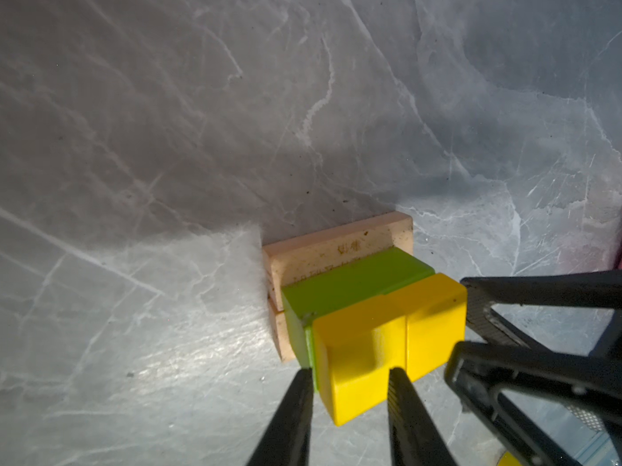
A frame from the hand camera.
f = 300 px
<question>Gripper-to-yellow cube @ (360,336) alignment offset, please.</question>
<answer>Right: 4 millimetres; up: 12 millimetres</answer>
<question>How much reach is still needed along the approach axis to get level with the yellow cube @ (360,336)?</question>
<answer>8 millimetres</answer>
